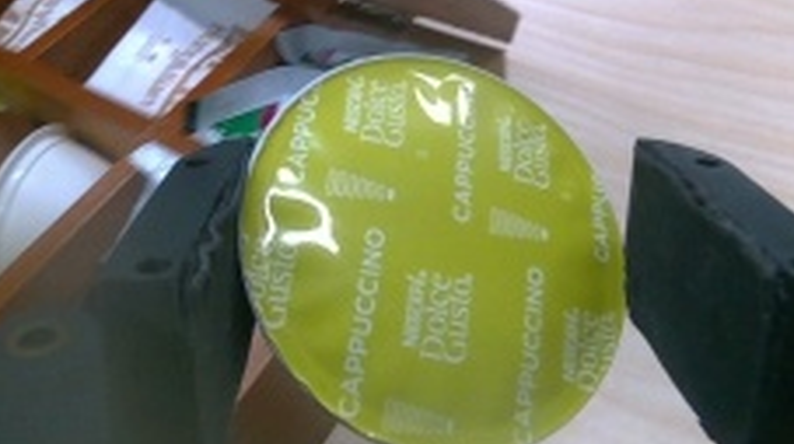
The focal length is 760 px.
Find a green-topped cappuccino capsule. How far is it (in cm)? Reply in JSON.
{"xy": [431, 242], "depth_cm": 8.6}
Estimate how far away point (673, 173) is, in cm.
8.3
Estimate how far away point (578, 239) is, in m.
0.092
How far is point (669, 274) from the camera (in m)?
0.085
